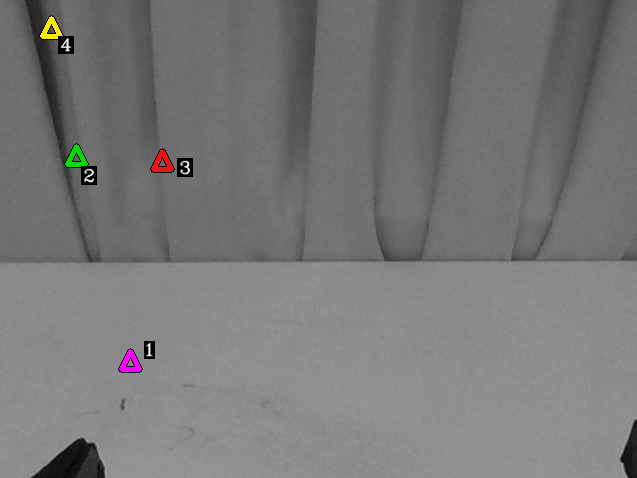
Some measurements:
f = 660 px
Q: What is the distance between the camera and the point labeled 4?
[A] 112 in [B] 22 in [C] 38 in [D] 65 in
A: B
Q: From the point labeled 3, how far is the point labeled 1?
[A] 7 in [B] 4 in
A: A
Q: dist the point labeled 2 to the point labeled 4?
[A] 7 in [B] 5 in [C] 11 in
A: B
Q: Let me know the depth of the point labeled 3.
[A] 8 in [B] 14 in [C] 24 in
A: C
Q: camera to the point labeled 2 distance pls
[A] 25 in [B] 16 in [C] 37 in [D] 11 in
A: A
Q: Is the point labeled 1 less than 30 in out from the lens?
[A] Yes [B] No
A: A
